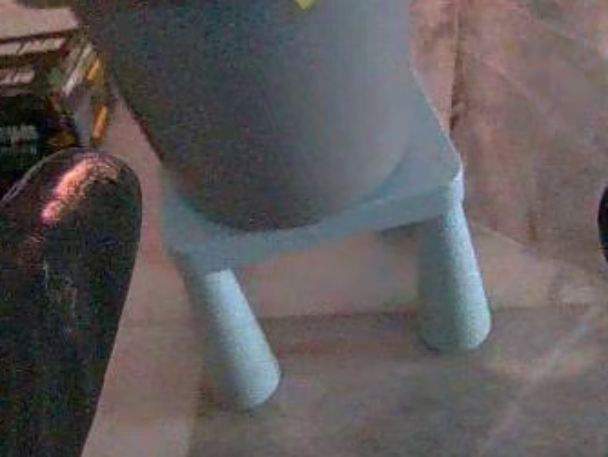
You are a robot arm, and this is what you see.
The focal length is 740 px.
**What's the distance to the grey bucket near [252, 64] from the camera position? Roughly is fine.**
The estimated depth of the grey bucket near [252, 64] from the camera is 0.49 m.

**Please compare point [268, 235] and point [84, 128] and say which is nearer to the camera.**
Of point [268, 235] and point [84, 128], nearest the camera position is point [268, 235].

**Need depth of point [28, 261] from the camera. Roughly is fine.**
From the look of it, point [28, 261] is 0.07 m from the camera.

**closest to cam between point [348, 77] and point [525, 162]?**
Point [348, 77] and point [525, 162] differ in depth, and the closer of them is point [348, 77].

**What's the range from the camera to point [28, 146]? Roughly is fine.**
Seen from the camera, point [28, 146] lies at a depth of 1.14 m.

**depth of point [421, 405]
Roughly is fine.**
The estimated depth of point [421, 405] from the camera is 0.86 m.

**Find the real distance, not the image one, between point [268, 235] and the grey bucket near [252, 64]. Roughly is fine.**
In the real scene, point [268, 235] and the grey bucket near [252, 64] are separated by 0.23 m, point to point.

